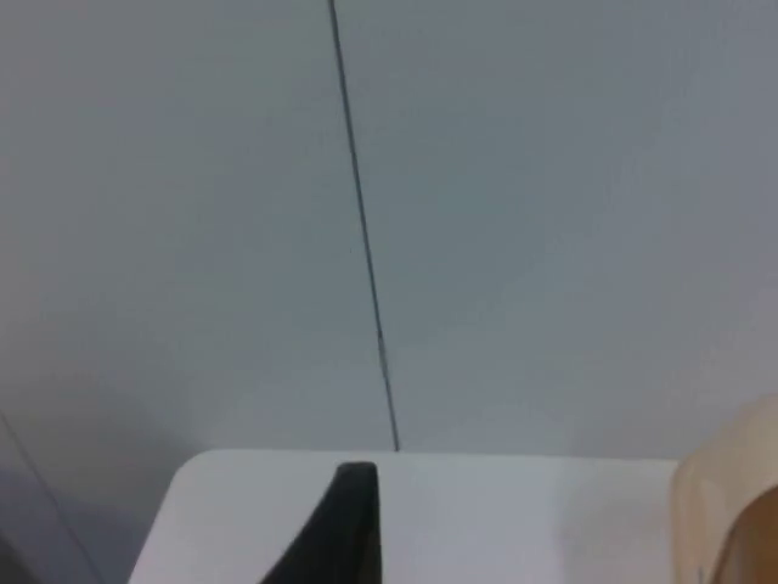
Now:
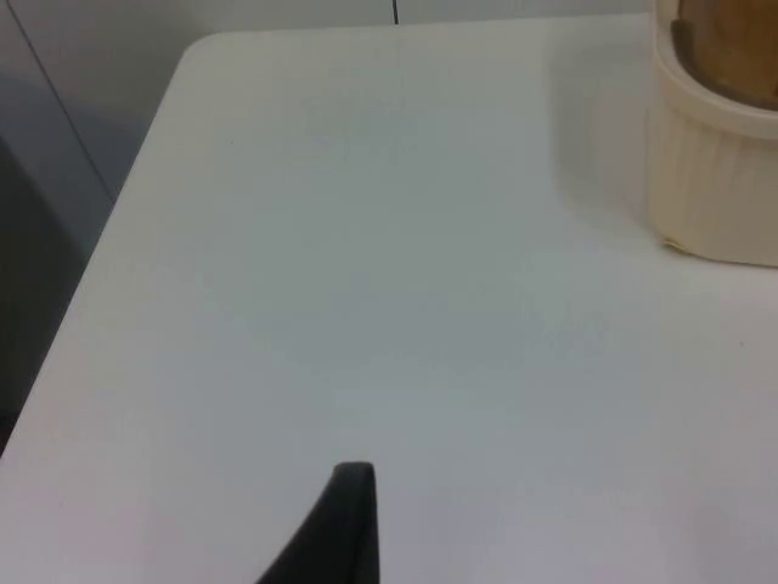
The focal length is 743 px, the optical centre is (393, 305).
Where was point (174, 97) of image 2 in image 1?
[156, 546]
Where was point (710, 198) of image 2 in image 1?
out of view
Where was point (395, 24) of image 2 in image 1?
[396, 451]
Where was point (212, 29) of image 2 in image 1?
[208, 448]
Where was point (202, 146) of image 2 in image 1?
out of view
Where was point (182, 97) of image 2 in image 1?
[164, 547]
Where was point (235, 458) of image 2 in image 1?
out of view
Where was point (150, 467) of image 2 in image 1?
out of view
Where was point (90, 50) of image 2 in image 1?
[82, 458]
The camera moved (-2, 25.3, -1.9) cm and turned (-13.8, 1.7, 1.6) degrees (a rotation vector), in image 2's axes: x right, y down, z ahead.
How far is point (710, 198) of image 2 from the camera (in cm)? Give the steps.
Same point in image 1: out of view, so can't triangulate
Estimated depth ~ 47.7 cm
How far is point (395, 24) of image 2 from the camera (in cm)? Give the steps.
Same point in image 1: (396, 451)
Lens distortion: small
Corrected for the turn = (396, 451) rotated by (13.8, -1.7, -1.6) degrees = (376, 270)
Disparity in y = 270 - 24 = 246 px
Pixels from centre = 270 - 305 = -35 px
Depth = (focal length * move down - pixels from centre * move ahead) / disparity = (743 * 25.3 - (-35) * (-1.9)) / 246 = (18797.9 - 66.5) / 246 = 18731.4 / 246 = 76.1 cm
